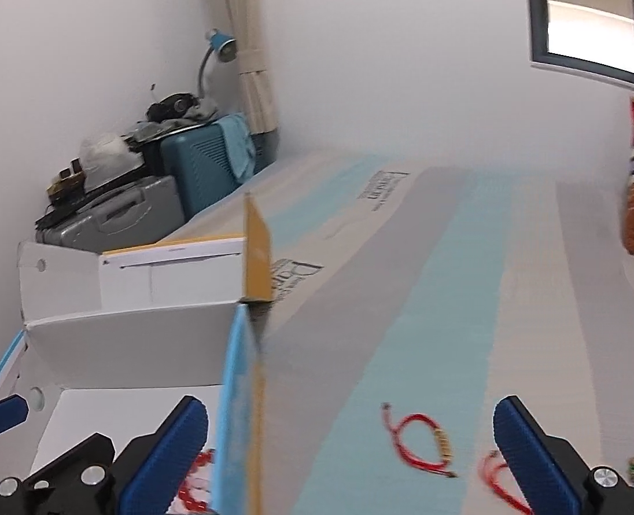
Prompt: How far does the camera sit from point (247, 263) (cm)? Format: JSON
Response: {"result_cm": 39.0}

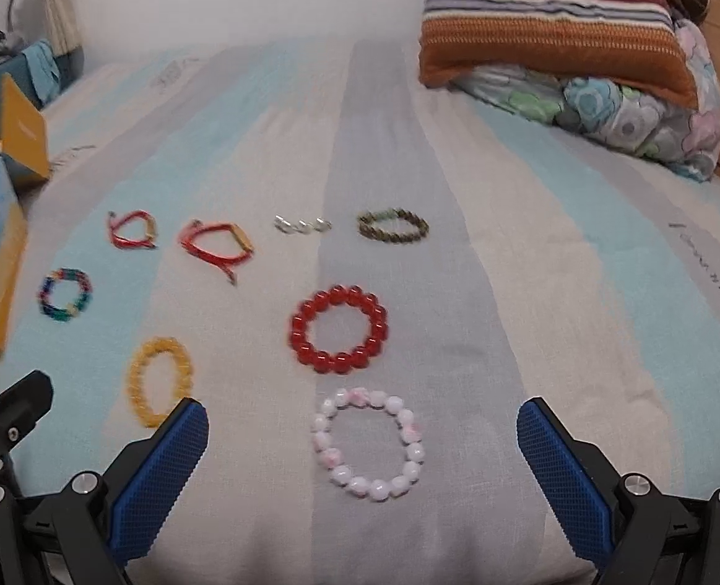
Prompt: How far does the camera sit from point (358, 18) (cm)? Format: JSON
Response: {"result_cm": 102.4}

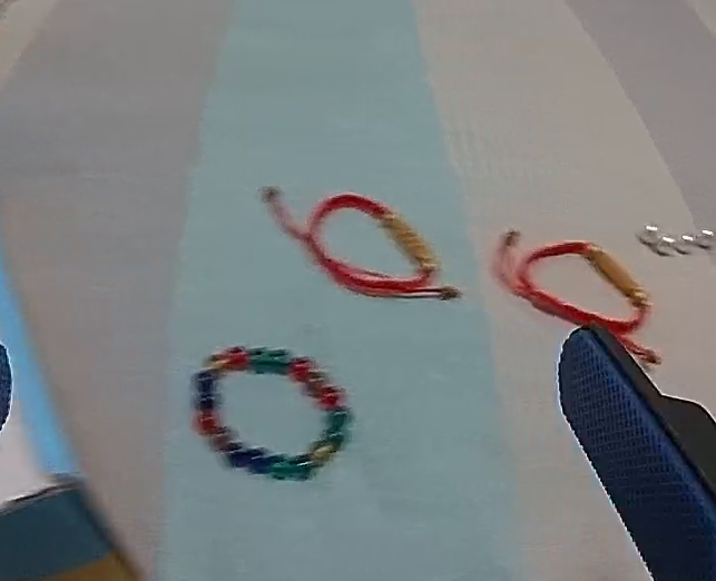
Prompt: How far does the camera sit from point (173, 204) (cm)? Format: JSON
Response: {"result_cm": 35.8}

